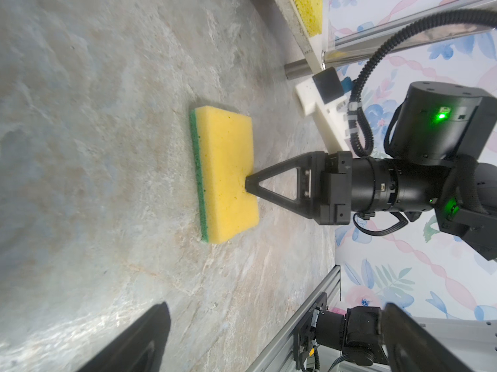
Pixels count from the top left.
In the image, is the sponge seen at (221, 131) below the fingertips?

no

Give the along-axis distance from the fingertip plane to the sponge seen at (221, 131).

0.149 metres

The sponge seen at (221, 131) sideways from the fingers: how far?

0.048 metres to the left

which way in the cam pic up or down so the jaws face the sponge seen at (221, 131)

up

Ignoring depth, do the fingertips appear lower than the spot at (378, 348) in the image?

no

